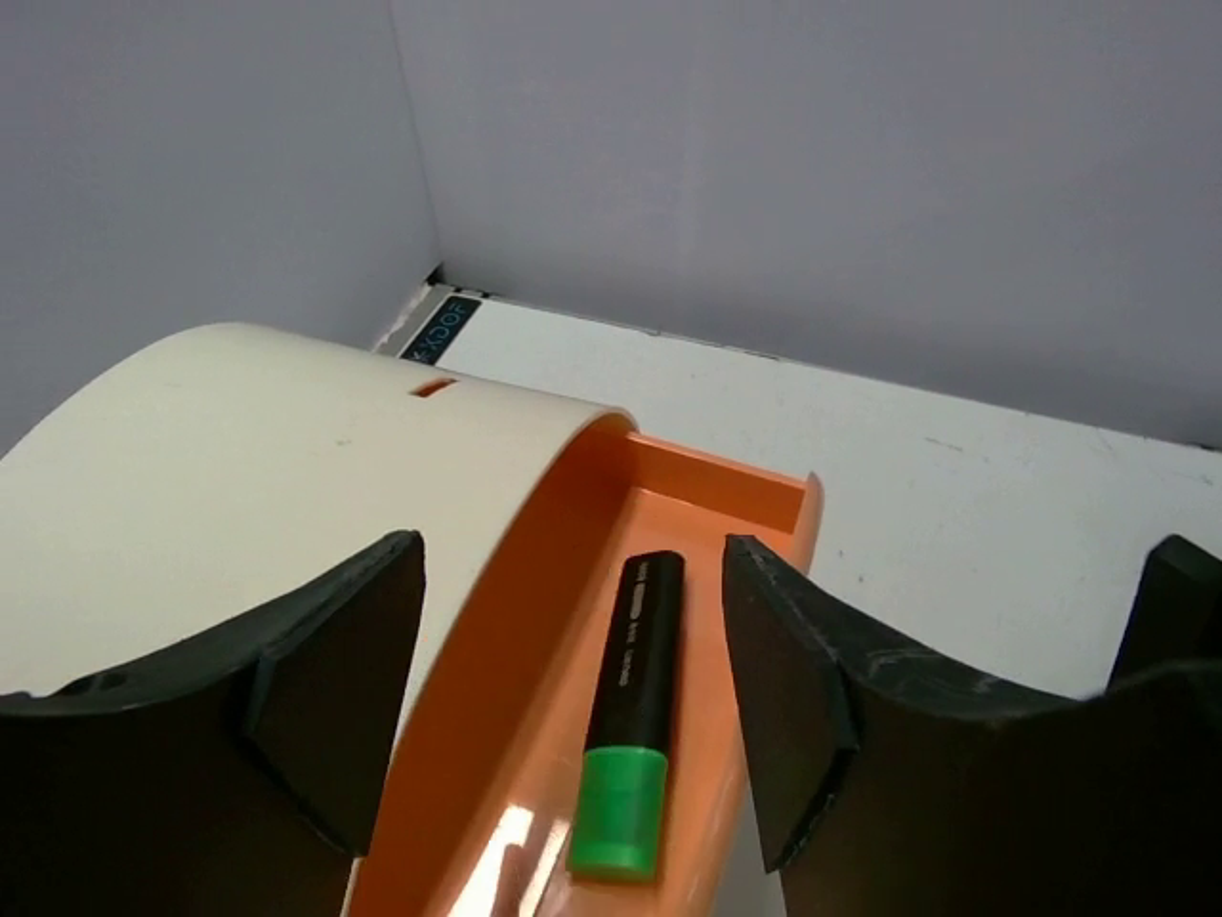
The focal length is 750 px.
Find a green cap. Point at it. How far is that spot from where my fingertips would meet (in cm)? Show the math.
Where the fingertips would meet: at (569, 550), depth: about 14.9 cm
Green cap: at (619, 812), depth: about 21.2 cm
Ahead = object depth - fingertip depth = 21.2 - 14.9 = 6.3 cm
Right of the fingertips: about 1.2 cm
Down from the fingertips: about 8.2 cm
Distance = sqrt(ahead^2 + right^2 + down^2) = sqrt(6.3^2 + 1.2^2 + 8.2^2) = 10.4 cm
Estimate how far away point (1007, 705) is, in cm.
6.3
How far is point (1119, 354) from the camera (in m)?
0.567
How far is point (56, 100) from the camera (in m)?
0.357
